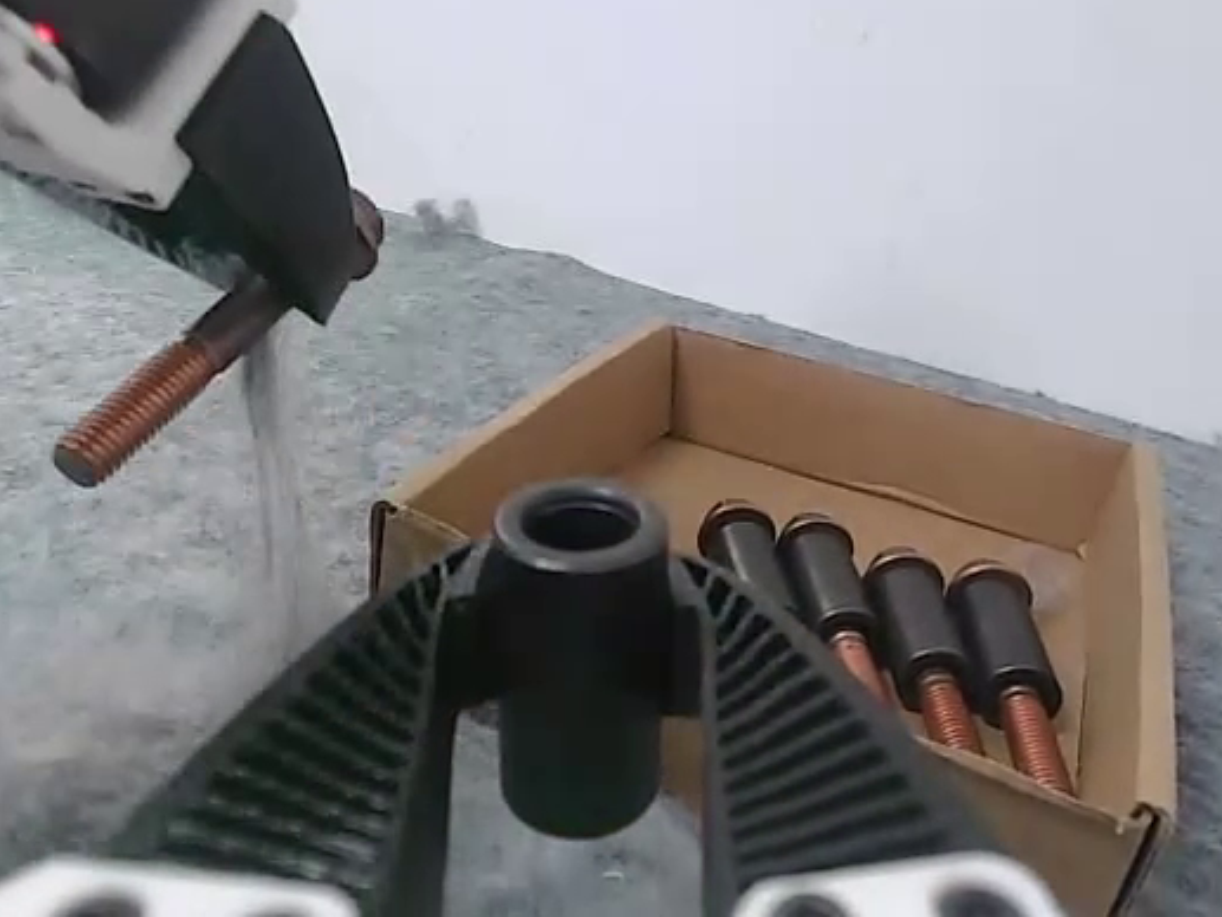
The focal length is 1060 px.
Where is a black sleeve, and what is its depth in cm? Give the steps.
Pixel: (575, 662)
Opposite edges: (574, 480), (574, 837)
Span in the image = 837 - 480 = 357 px
Physical span: about 3.9 cm
Distance from the camera = focal length * physical span / span in the image = 1060 * 3.9 / 357 = 11.6 cm
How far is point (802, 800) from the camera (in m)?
0.084
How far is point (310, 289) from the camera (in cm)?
18.2
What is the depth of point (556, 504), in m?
0.119
